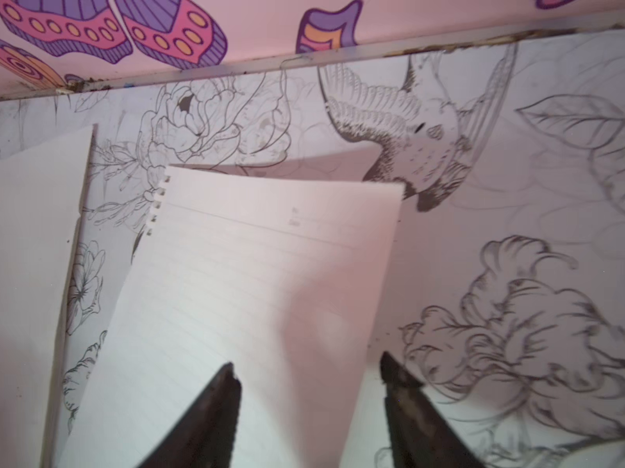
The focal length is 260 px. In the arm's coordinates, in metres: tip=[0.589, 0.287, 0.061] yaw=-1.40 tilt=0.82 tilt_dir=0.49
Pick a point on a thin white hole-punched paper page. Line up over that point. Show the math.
Thin white hole-punched paper page: at (252, 286)
Where the gripper would land: (336, 362)
Error right in the image ≈ -0.050 m
Error up in the image ≈ 0.036 m
Image right, in the arm's axes = (cos(yaw), sin(yaw)) = (cos(-1.40), sin(-1.40)) = (0.170, -0.985)
Image up, in the arm's axes = (-sin(yaw), cos(yaw)) = (0.985, 0.170)
Move = error right × image right + error up × image up = -0.050 × (0.170, -0.985) + 0.036 × (0.985, 0.170) = (0.027, 0.055) m
Goal = tip + move = (0.589, 0.287) + (0.027, 0.055) = (0.616, 0.342) m
Distance to move = √(0.027² + 0.055²) = 0.061 m
Lined up before the move (within 0.02 m)? 0.061 ≥ 0.02, so no
